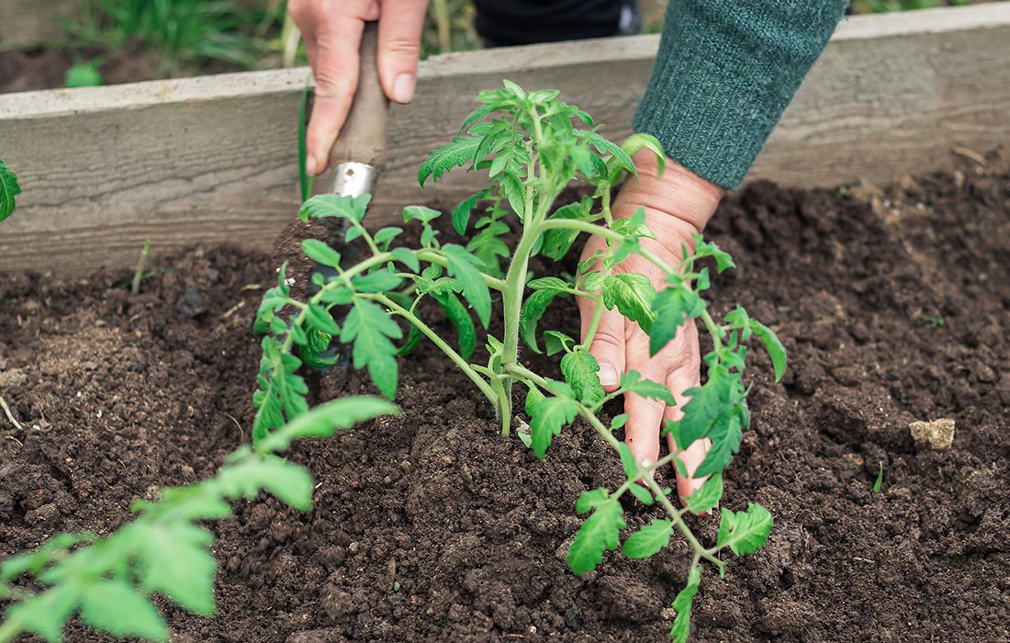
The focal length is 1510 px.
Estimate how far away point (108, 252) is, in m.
1.018
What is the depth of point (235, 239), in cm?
103.6
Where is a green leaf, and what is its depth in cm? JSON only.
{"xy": [327, 421], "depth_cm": 62.0}
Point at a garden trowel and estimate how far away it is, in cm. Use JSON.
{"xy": [362, 126], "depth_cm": 89.6}
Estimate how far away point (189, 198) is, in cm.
101.5
